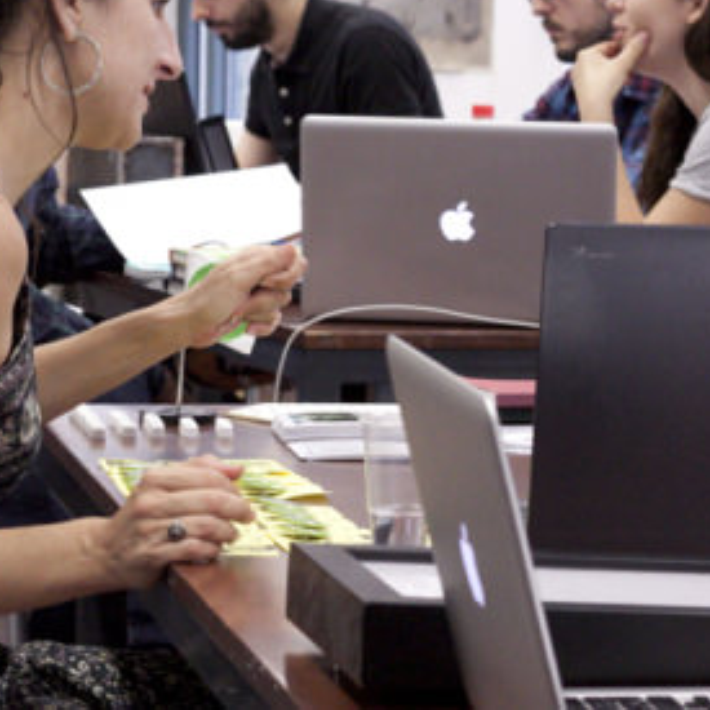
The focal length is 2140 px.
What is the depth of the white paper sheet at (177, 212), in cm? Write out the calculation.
Opposite edges: (98, 224), (301, 197)
Physical size ≈ 29.7 cm
Apparent size = √((301 − 98)² + (224 − 197)²) = 205 px
Depth = focal length × physical size ÷ apparent size = 2140 × 29.7 ÷ 205 = 310.0 cm
